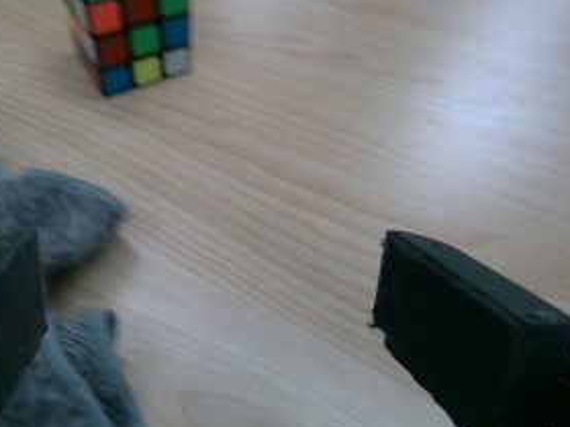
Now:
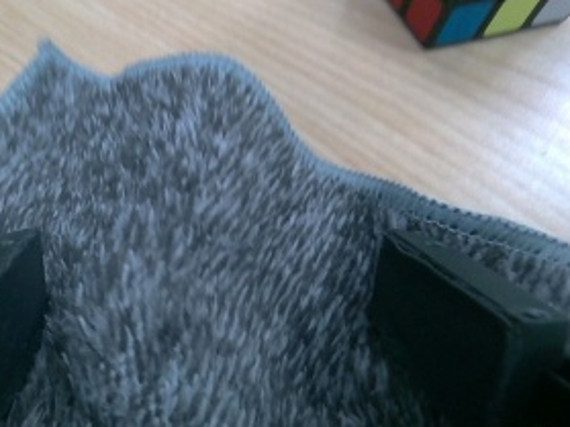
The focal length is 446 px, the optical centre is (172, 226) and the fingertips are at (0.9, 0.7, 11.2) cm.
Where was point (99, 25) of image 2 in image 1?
out of view
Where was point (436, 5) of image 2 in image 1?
[96, 71]
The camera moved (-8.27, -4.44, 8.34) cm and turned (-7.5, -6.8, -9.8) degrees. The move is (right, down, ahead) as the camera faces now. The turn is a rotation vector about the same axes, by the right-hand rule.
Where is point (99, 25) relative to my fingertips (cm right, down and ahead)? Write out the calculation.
In image 1: out of view, so can't triangulate
Depth ~ 17.0 cm
Right of the camera = (x - centre x) * depth / focal length = (99 - 172) * 17.0 / 446 = -2.8 cm
Down from the camera = (y - centre y) * depth / focal length = (25 - 226) * 17.0 / 446 = -7.7 cm
Offset = (right, down, depth) - fingertips = (-2.8, -7.7, 17.0) - (0.9, 0.7, 11.2) = (-3.7, -8.4, 5.8) cm
Is that point where the fingertips would close? no
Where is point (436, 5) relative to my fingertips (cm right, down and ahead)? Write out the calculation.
In image 1: (96, 71)
Lens distortion: small
Without the rotation = (96, 71) rotated by (7.5, 6.8, 9.8) degrees = (180, -3)
Disparity in x = 180 - 436 = -256 px
Pixels from centre = 180 - 172 = 8 px
Depth = (focal length * move right - pixels from centre * move ahead) / disparity = (446 * (-8.27) - 8 * 8.34) / (-256) = (-3688.42 - 66.72) / (-256) = -3755.14 / (-256) = 14.7 cm
Right of the camera ~ 8.8 cm
Down from the camera ~ -7.4 cm
Offset = (right, down, depth) - fingertips = (8.8, -7.4, 14.7) - (0.9, 0.7, 11.2) = (7.9, -8.1, 3.5) cm
Is that point where the fingertips would close? no
